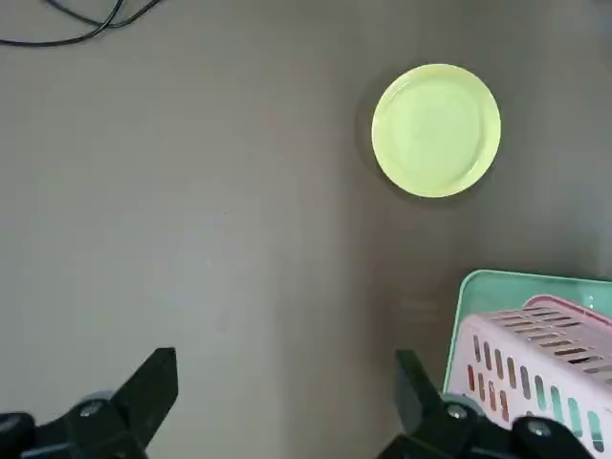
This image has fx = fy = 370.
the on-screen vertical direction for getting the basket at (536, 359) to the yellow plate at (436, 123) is up
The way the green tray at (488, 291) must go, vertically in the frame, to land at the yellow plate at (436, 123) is up.
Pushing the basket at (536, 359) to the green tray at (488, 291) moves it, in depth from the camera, farther
